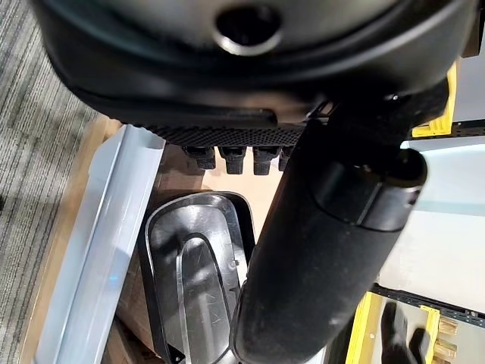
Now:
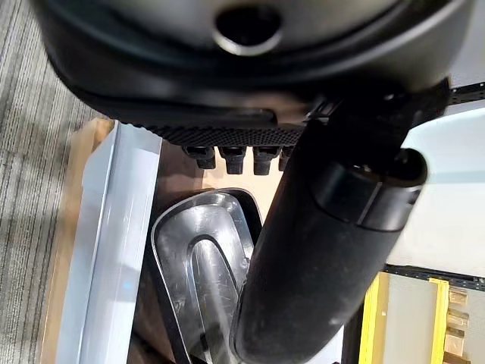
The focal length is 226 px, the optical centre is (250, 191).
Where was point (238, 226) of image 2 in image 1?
[231, 228]
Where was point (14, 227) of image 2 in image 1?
[18, 205]
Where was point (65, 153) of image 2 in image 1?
[76, 141]
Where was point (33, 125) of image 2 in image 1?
[50, 110]
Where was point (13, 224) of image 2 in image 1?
[17, 203]
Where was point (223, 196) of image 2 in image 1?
[219, 199]
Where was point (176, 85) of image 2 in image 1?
on the gripper
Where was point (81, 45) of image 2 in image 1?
on the gripper
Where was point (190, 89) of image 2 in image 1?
on the gripper
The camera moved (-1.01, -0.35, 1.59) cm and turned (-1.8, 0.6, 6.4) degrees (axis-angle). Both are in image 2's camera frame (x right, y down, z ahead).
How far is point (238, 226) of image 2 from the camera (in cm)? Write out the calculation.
Same point in image 1: (231, 228)
Lens distortion: small
Corrected for the turn = (231, 228) rotated by (1.8, -0.6, -6.4) degrees = (233, 223)
Shift in x = 233 − 238 = -5 px, too small to triangulate
Depth by eye ≈ 28.8 cm
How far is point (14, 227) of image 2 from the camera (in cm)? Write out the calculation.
Same point in image 1: (18, 205)
Lens distortion: small
Corrected for the turn = (18, 205) rotated by (1.8, -0.6, -6.4) degrees = (17, 224)
Shift in x = 17 − 14 = 3 px, too small to triangulate
Depth by eye ≈ 49.2 cm
